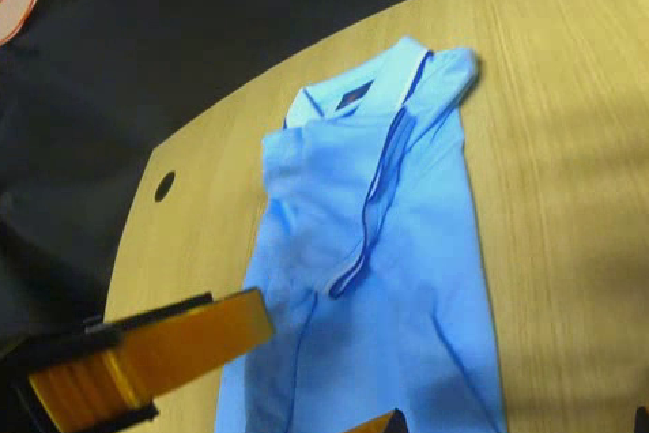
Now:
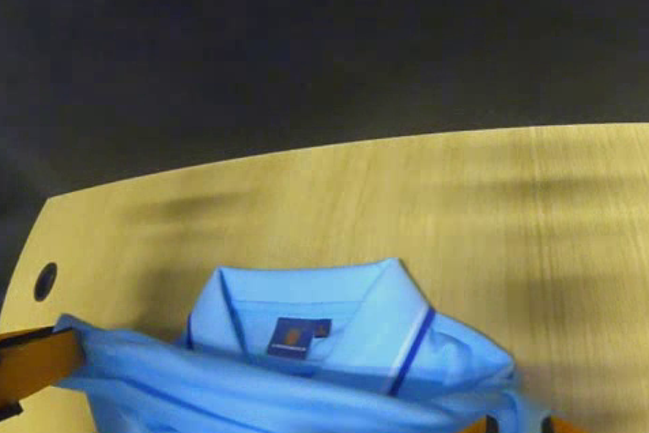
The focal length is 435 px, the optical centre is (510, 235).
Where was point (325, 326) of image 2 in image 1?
[371, 80]
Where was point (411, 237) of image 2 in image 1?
[422, 28]
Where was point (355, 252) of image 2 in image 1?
[388, 47]
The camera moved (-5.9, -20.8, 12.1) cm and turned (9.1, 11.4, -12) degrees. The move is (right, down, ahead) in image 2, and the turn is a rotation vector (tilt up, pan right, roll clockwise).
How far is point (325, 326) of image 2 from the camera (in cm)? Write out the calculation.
Same point in image 1: (371, 80)
Lens distortion: too large to triangulate
Depth by eye ≈ 25.6 cm
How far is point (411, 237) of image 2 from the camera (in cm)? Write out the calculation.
Same point in image 1: (422, 28)
Lens distortion: too large to triangulate
Depth by eye ≈ 30.3 cm
